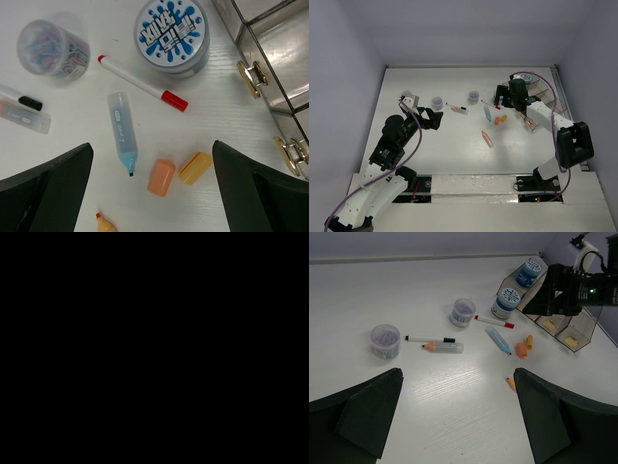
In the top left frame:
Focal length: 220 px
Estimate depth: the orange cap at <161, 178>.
0.245 m
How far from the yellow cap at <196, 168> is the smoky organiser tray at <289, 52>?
0.155 m
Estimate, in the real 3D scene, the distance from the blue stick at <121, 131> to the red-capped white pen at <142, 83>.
0.061 m
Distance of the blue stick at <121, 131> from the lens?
0.256 m
